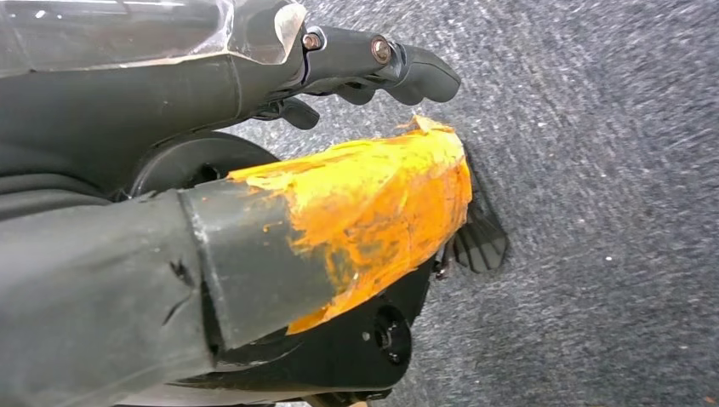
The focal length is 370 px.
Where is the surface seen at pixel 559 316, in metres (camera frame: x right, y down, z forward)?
(0.271, 0.153, 0.494)

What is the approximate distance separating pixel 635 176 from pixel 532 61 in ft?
0.645

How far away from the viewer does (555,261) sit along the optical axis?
49.4 centimetres

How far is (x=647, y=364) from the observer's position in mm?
440

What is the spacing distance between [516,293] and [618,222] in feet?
0.528

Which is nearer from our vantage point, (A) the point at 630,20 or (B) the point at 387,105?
(A) the point at 630,20

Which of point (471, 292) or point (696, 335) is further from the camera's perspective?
point (471, 292)

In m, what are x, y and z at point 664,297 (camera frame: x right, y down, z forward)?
(0.357, 0.110, 0.426)

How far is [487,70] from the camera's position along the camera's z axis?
1.761 feet

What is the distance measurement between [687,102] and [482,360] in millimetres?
426

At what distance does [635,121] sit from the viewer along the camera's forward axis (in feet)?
1.424

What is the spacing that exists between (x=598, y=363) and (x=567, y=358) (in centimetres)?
3.5

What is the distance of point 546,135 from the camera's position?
0.493 m

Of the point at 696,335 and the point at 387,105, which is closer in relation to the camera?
the point at 696,335

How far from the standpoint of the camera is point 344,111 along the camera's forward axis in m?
0.702

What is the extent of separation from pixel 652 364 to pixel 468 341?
229 mm

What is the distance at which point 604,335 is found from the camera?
46.4 centimetres

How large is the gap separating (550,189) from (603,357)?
8.84 inches

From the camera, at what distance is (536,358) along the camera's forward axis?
1.692 feet

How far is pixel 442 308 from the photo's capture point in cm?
60.2

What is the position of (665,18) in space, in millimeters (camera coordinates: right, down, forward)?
(345, -209, 413)
